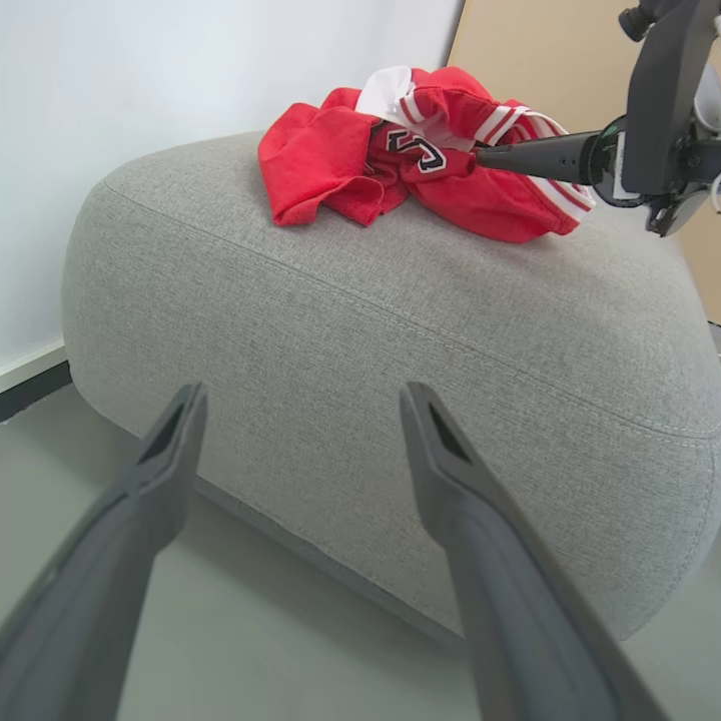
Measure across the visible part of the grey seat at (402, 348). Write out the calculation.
Physical size ~ 32.2 cm
Edges: (354, 587), (430, 213)
Size in the image = sqrt((430 - 354)**2 + (587 - 213)**2) = 382 px
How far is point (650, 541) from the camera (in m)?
0.296
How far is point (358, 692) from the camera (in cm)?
43.0
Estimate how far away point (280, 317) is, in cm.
34.6
